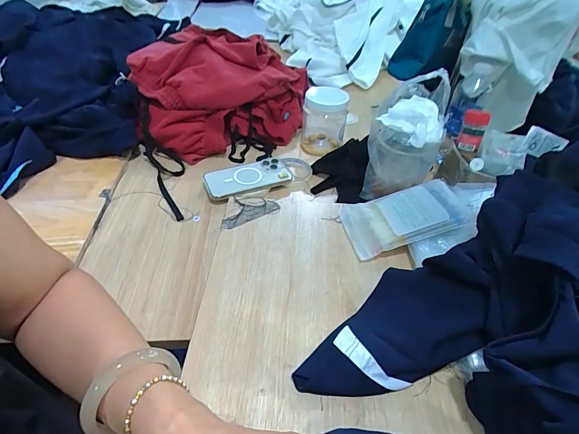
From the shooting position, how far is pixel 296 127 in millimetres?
778

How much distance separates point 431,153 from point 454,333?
280mm

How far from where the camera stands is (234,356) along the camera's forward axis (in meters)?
0.381

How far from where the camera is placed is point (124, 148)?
68.6 cm

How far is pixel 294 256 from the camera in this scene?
0.490 m

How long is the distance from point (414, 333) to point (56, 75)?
884mm

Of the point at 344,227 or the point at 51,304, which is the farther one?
the point at 344,227

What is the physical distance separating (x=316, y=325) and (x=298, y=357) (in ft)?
0.152

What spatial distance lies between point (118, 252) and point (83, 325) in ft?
0.969

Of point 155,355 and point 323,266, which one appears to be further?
point 323,266

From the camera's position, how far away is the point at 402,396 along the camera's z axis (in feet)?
1.176

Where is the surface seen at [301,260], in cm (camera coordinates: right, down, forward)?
(1.7, 6.3, 48.7)

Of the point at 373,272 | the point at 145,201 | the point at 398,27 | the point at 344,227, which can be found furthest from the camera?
the point at 398,27

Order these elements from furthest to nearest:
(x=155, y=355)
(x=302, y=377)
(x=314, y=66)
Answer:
(x=314, y=66)
(x=302, y=377)
(x=155, y=355)

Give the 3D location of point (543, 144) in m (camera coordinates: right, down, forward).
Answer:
(0.300, -0.086, 0.400)

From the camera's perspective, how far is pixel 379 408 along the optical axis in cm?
35.1

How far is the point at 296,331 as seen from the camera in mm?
406

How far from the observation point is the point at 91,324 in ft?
0.868

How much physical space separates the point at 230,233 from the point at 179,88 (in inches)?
13.73

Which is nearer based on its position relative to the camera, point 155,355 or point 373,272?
point 155,355

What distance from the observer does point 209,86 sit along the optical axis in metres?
0.690

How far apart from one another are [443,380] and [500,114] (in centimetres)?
62.0

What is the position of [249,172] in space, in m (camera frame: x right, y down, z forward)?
(-0.078, -0.087, 0.664)
